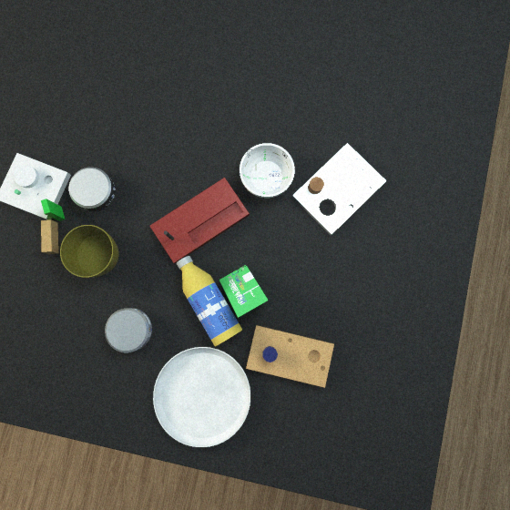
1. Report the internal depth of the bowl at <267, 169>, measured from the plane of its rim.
4.4 centimeters
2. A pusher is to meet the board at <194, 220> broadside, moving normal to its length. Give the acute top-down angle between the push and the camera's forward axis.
34°
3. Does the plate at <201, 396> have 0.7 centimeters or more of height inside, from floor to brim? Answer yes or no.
yes
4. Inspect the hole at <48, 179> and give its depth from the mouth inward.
0.9 centimeters
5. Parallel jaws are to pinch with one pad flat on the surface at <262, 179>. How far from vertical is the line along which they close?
0°
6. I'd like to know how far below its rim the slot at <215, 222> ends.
0.9 centimeters
